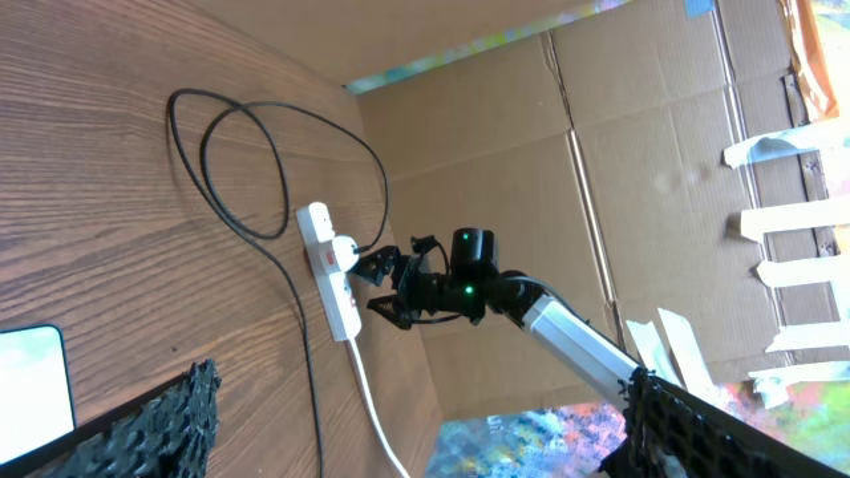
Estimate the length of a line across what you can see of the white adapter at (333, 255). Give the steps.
True span ≈ 20.6 cm
Endpoints: (317, 201), (357, 334)
Span in the image = sqrt((357 - 317)^2 + (334 - 201)^2) = 139 px
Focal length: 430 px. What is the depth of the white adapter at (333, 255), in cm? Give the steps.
Distance = focal length * true span / span in the image = 430 * 20.6 / 139 = 63.7 cm
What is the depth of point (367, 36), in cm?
73.1
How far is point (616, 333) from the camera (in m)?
0.976
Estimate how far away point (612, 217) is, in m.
0.936
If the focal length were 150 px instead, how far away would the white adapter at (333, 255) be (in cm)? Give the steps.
Distance = focal length * true span / span in the image = 150 * 20.6 / 139 = 22.2 cm
